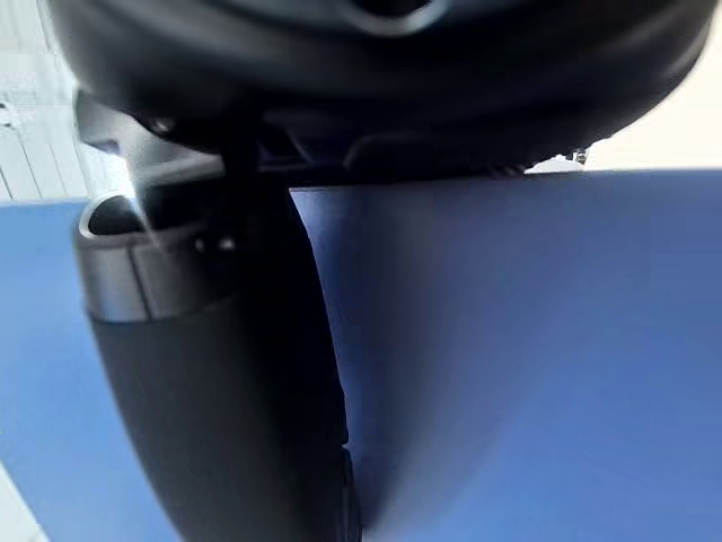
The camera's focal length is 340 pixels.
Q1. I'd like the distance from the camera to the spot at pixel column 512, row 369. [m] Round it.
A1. 0.10 meters.

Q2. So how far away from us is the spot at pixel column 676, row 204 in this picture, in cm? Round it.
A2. Roughly 8 centimeters from the viewpoint.

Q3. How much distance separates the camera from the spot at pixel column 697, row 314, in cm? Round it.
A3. Looks like 9 centimeters.

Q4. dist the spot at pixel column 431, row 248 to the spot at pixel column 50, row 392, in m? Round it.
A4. It comes to 0.16 meters.

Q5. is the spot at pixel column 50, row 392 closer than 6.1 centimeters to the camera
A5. no

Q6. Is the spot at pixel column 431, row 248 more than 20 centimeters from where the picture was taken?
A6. no

